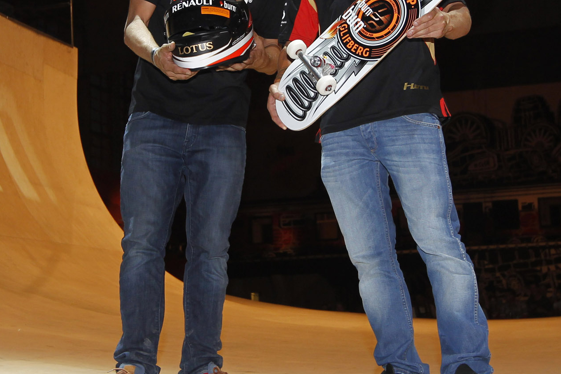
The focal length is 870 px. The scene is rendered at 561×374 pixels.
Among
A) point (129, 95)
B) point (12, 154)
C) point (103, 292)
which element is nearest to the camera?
point (103, 292)

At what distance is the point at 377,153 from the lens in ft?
6.53

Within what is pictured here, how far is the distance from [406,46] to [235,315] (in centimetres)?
381

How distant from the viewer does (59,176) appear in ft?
26.3

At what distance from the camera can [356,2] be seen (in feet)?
6.68

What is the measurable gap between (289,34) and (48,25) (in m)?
10.3

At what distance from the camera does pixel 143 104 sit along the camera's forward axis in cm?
219

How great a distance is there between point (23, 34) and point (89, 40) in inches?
239

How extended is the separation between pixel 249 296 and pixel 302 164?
7.03 feet

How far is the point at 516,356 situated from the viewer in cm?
340

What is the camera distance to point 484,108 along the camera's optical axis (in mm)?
12576

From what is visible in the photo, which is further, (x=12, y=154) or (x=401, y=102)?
(x=12, y=154)

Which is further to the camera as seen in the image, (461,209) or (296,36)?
(461,209)

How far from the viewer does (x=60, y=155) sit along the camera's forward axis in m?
8.39

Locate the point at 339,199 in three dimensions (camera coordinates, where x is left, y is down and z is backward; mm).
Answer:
(-136, 26, -2019)

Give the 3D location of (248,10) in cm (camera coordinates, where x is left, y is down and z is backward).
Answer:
(8, -43, -212)

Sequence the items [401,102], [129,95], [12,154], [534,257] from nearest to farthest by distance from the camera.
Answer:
[401,102]
[12,154]
[534,257]
[129,95]

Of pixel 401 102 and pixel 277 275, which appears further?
pixel 277 275

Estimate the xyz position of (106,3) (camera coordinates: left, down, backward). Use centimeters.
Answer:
(285, -299, -1403)

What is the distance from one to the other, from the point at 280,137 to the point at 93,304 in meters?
8.80

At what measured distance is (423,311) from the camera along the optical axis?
11.5 m

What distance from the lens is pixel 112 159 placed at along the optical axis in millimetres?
14303

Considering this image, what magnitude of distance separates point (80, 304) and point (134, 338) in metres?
3.14
